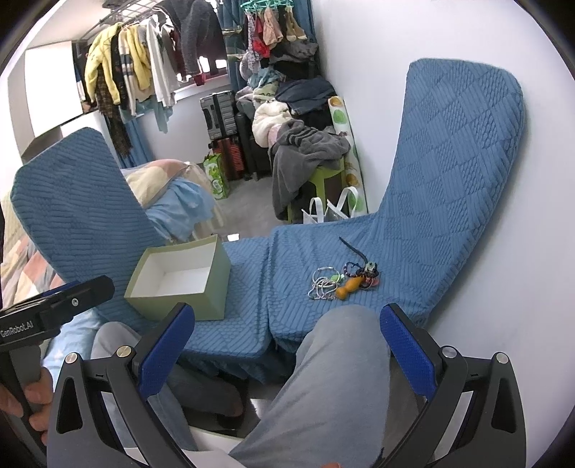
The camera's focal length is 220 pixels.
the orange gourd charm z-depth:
47 centimetres
